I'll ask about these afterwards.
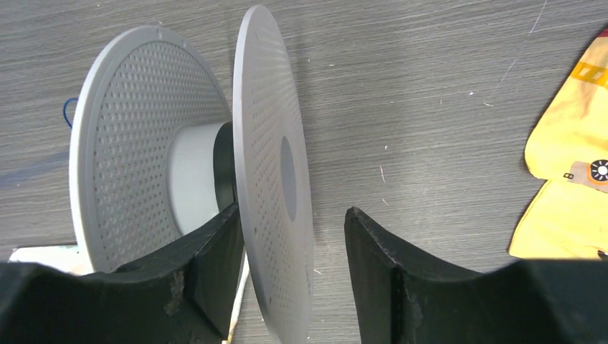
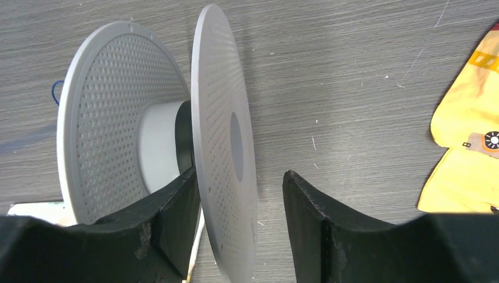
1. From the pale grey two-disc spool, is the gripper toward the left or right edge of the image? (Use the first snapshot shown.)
Right.
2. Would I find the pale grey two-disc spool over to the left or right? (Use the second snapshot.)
Left.
